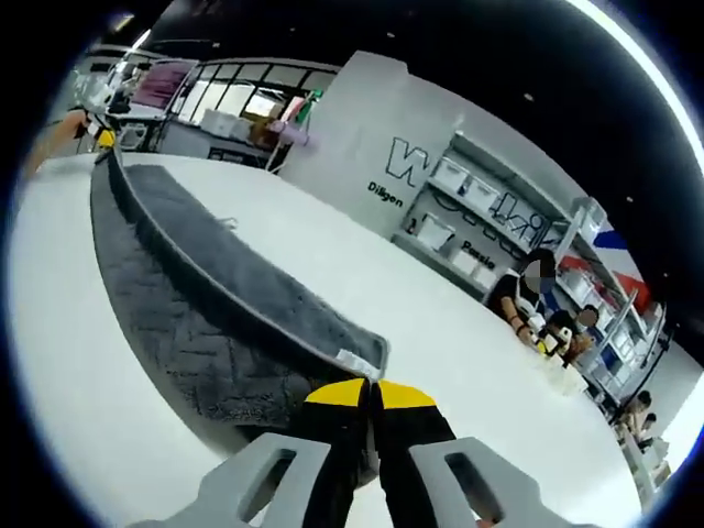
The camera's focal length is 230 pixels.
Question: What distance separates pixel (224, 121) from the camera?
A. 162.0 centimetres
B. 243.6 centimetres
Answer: A

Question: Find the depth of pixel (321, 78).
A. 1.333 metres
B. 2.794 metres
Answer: B

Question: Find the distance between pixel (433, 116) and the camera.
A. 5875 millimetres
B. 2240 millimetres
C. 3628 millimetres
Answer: B

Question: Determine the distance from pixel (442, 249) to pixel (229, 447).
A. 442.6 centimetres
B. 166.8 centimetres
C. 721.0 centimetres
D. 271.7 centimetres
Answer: D

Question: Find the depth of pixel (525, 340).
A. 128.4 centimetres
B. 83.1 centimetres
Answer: B

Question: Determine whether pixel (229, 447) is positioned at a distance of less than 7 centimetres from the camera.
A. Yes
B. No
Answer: B

